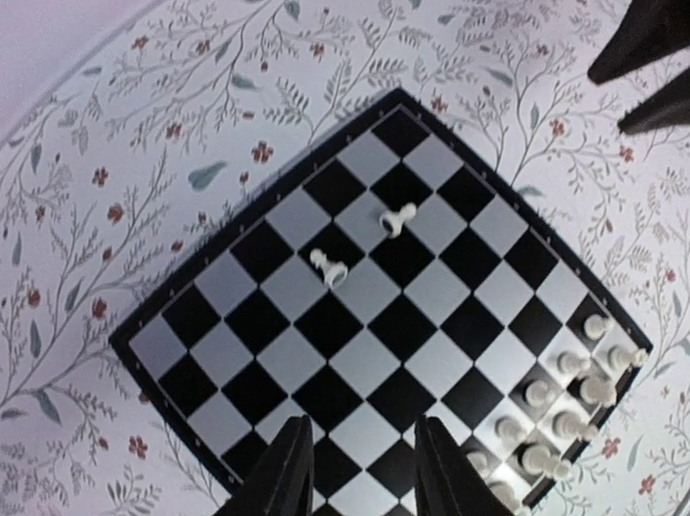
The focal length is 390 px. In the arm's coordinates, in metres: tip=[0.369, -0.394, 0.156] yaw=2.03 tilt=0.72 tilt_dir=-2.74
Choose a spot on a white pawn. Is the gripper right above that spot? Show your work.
White pawn: pixel (334, 270)
Going straight down, the gripper lands at: (353, 383)
Error right in the picture ~ -0.012 m
Error up in the picture ~ 0.067 m
Picture right, in the arm's axes = (cos(yaw), sin(yaw)) = (cos(2.03), sin(2.03)) = (-0.443, 0.896)
Picture up, in the arm's axes = (-sin(yaw), cos(yaw)) = (-0.896, -0.443)
Move = error right * picture right + error up * picture up = -0.012 * (-0.443, 0.896) + 0.067 * (-0.896, -0.443) = (-0.055, -0.040) m
Target = tip + move = (0.369, -0.394) + (-0.055, -0.040) = (0.314, -0.434) m
Length of the move = sqrt((-0.055)**2 + (-0.040)**2) = 0.068 m
Lined up (within 0.02 m)? 0.068 >= 0.02, so no
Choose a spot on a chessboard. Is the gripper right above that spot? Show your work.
Chessboard: pixel (385, 287)
Going straight down, the gripper lands at: (353, 383)
Error right in the picture ~ 0.019 m
Error up in the picture ~ 0.060 m
Picture right, in the arm's axes = (cos(yaw), sin(yaw)) = (cos(2.03), sin(2.03)) = (-0.443, 0.896)
Picture up, in the arm's axes = (-sin(yaw), cos(yaw)) = (-0.896, -0.443)
Move = error right * picture right + error up * picture up = 0.019 * (-0.443, 0.896) + 0.060 * (-0.896, -0.443) = (-0.062, -0.010) m
Target = tip + move = (0.369, -0.394) + (-0.062, -0.010) = (0.307, -0.404) m
Length of the move = sqrt((-0.062)**2 + (-0.010)**2) = 0.063 m
Lined up (within 0.02 m)? 0.063 >= 0.02, so no
